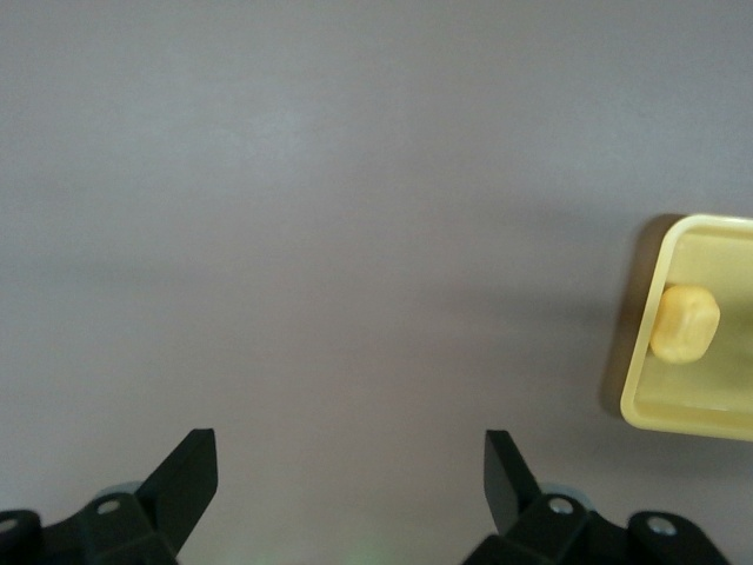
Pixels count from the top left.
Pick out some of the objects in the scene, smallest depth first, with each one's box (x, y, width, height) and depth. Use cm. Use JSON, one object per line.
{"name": "yellow soap bar", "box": [649, 285, 71, 79], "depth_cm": 49.5}
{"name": "yellow plastic tray", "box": [620, 214, 133, 226], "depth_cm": 55.1}

